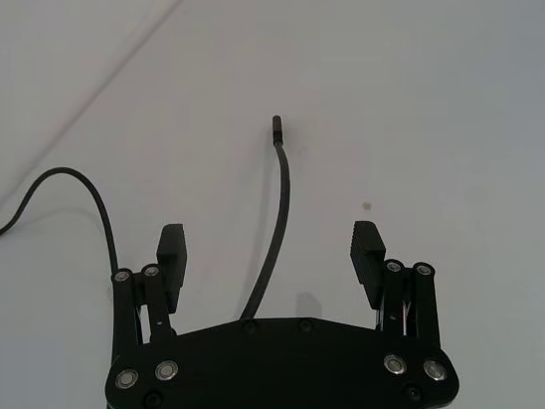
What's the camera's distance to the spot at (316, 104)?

30 cm

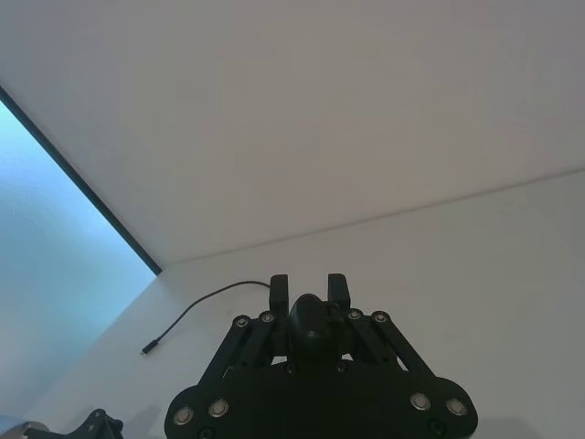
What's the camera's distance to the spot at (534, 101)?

47 cm

